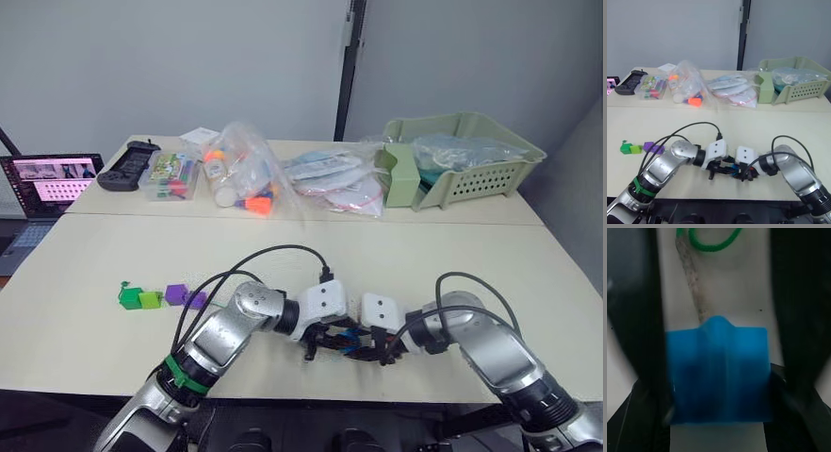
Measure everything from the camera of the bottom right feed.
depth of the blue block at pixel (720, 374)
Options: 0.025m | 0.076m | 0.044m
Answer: 0.076m
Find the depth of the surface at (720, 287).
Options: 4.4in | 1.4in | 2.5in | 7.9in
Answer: 4.4in
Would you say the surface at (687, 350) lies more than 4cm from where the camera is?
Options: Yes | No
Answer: Yes
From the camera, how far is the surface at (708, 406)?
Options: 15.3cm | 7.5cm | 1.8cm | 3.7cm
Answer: 7.5cm
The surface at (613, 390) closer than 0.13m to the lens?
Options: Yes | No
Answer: Yes
